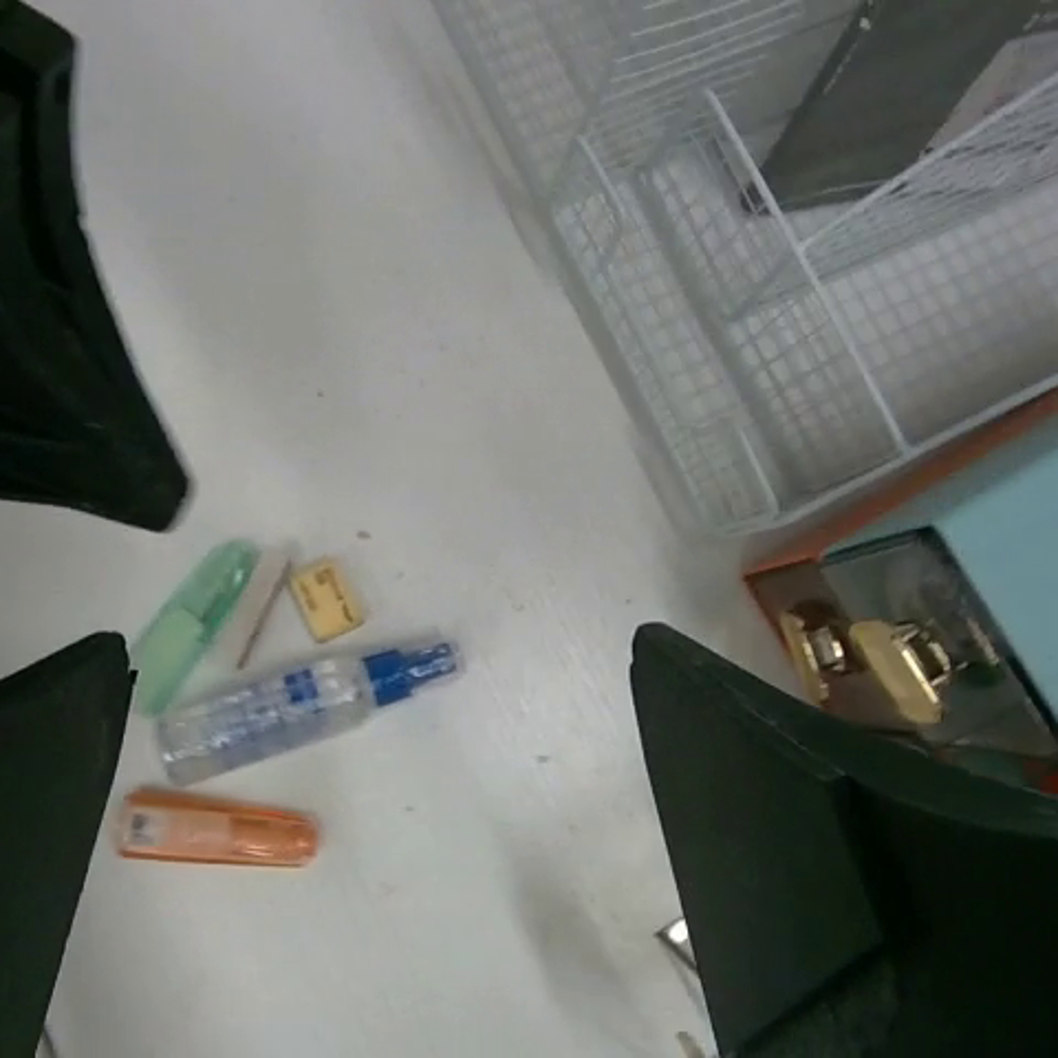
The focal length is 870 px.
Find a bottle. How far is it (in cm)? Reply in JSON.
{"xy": [241, 726], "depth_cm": 36.4}
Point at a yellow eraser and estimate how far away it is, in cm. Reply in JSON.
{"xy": [329, 607], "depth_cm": 38.5}
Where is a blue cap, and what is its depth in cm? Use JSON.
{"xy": [402, 671], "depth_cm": 37.3}
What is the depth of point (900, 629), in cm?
29.3
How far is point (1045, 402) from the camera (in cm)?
34.6
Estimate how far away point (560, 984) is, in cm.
37.6
